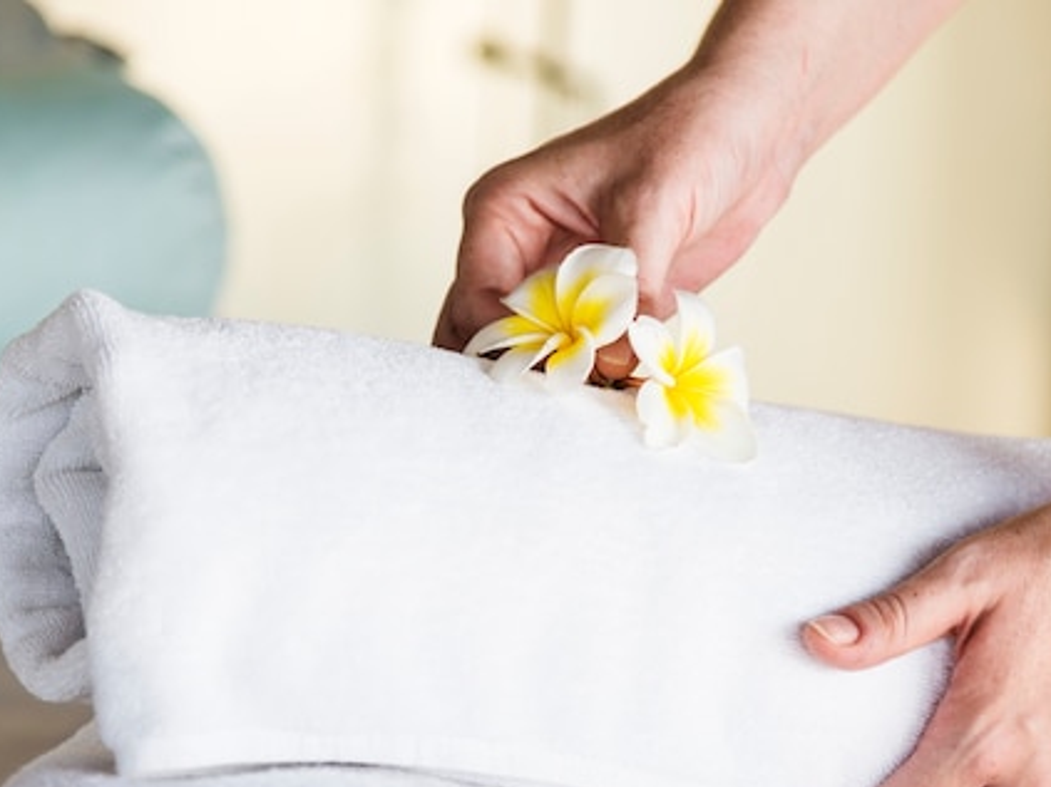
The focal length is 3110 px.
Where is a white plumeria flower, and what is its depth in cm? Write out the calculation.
Pixel: (691, 383)
Edge pixels: (654, 319), (729, 460)
Span in pixels = √((729 − 654)² + (460 − 319)²) = 160 px
Real span ≈ 5.0 cm
Depth = focal length × real span / span in pixels = 3110 × 5.0 / 160 = 97.2 cm
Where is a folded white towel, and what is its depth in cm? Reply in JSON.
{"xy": [483, 572], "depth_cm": 89.9}
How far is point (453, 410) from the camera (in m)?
0.941
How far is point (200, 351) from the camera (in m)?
0.933
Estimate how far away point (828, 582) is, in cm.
94.0
